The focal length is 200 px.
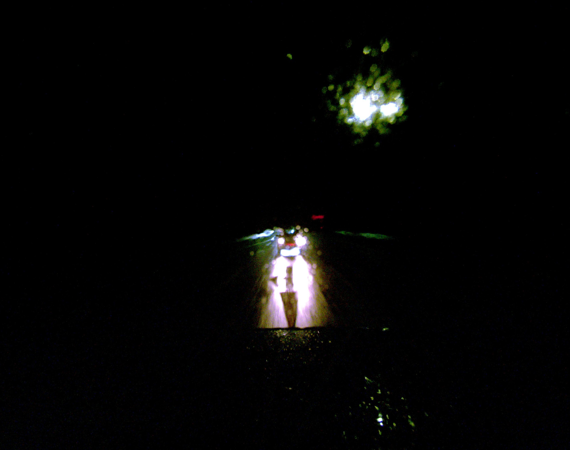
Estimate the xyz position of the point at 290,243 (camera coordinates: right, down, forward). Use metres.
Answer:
(0.31, 1.03, 12.82)

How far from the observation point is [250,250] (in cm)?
1424

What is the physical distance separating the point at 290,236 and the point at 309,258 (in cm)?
242

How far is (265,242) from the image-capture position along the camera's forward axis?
19898 millimetres

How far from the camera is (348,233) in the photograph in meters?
21.7

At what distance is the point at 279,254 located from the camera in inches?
471

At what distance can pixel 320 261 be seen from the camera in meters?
9.33

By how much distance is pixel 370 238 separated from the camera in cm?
1560

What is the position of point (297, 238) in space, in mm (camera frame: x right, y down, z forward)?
(727, 714, 13198)

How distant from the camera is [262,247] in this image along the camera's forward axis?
16.0 meters

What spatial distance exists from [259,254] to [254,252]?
109 centimetres

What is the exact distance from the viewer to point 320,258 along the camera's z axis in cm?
993

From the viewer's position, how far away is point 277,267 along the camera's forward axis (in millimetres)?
8101

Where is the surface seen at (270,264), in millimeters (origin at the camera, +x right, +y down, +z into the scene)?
(-717, 1667, 8976)
